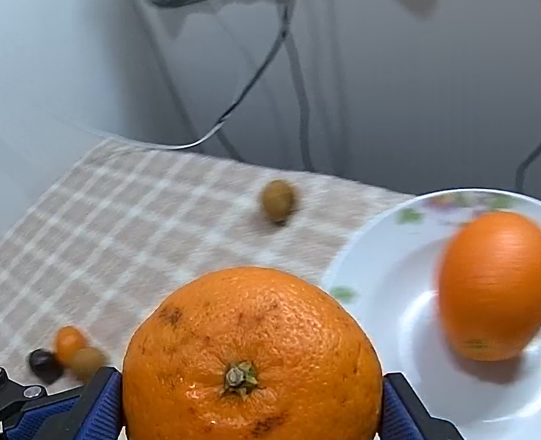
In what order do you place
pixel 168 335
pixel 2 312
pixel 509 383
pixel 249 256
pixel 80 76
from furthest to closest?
pixel 80 76
pixel 2 312
pixel 249 256
pixel 509 383
pixel 168 335

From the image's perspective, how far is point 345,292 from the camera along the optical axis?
220mm

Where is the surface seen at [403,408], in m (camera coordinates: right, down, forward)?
(0.034, 0.046, 0.093)

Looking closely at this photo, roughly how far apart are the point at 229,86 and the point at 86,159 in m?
0.20

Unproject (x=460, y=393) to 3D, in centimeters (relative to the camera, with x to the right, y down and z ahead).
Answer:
(9.7, 8.4, 18.2)

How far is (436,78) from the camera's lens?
36.7cm

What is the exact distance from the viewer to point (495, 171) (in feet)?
1.30

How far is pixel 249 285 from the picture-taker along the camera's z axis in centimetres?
10.4

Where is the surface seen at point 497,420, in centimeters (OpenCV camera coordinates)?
(11.2, 9.3, 16.5)

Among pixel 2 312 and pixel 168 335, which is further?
pixel 2 312

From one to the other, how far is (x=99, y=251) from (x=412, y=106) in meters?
0.33

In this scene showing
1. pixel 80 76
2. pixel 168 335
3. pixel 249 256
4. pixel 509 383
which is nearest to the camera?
pixel 168 335

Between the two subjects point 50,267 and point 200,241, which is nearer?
point 200,241

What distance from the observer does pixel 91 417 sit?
84 millimetres

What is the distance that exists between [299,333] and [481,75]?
1.134 ft

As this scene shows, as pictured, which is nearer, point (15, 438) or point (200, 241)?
point (15, 438)

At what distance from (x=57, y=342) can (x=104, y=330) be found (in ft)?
0.12

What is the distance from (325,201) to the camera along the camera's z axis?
1.030ft

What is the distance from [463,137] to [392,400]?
363mm

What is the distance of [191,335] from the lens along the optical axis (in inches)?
3.77

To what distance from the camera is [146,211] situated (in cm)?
36.1

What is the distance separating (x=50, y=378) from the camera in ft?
0.82

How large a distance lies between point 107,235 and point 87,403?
11.14 inches
